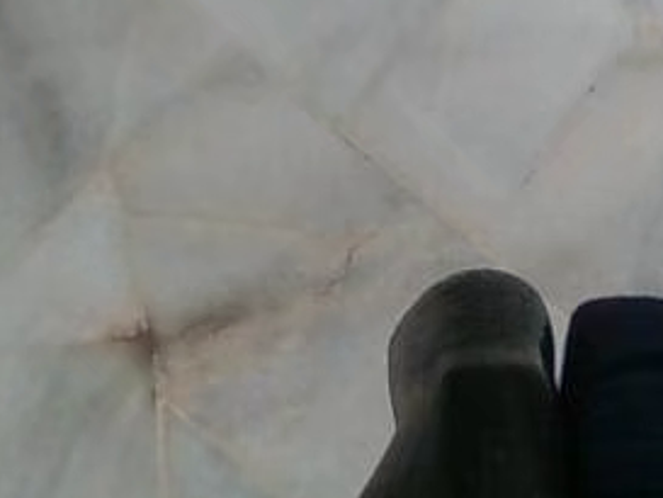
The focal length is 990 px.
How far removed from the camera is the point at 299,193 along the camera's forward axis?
77.3 cm

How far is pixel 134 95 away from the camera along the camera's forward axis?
80.7 cm

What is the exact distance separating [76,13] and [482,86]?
33.6 cm

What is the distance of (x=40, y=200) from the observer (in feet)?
2.581

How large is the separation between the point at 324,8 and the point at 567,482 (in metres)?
0.784

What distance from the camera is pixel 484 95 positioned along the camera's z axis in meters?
0.788

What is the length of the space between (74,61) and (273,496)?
0.379 m

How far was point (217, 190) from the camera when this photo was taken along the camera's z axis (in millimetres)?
778

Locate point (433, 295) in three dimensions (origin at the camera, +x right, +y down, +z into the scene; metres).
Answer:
(0.010, 0.004, 0.093)

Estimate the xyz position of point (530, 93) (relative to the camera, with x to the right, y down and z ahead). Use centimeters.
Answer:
(16.2, -12.6, 78.7)

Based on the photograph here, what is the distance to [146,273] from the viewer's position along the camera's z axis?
76.3cm

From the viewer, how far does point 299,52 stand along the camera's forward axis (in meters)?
0.808

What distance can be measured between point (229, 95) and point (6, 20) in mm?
197

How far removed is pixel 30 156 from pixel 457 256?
33.9 centimetres

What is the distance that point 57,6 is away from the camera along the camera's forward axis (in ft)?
2.750

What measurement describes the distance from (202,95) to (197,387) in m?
0.232

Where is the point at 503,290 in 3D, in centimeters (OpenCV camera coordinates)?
(1.5, 0.4, 8.6)

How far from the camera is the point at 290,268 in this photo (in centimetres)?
75.6
